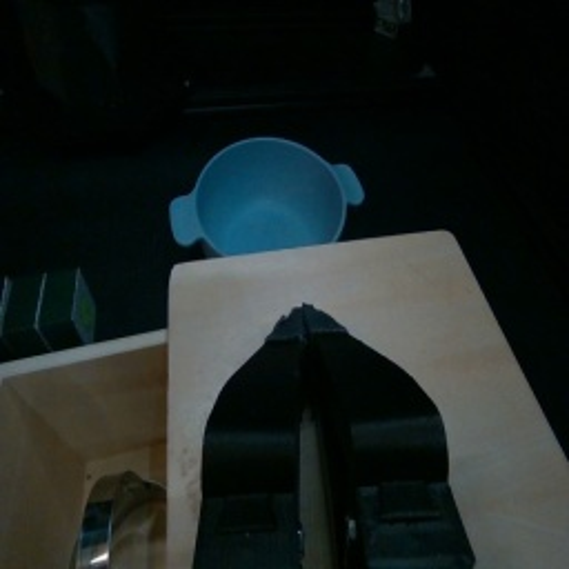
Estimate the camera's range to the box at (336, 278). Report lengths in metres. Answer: Close to 0.166 m.
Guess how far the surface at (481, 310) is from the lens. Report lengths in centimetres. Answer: It's about 16.2 cm away.
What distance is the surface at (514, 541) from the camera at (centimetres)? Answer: It's 11.7 cm away.
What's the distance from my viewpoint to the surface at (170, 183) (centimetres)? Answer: That's 36.4 cm.
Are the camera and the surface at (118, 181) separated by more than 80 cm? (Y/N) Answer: N
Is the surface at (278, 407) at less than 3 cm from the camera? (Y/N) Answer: N
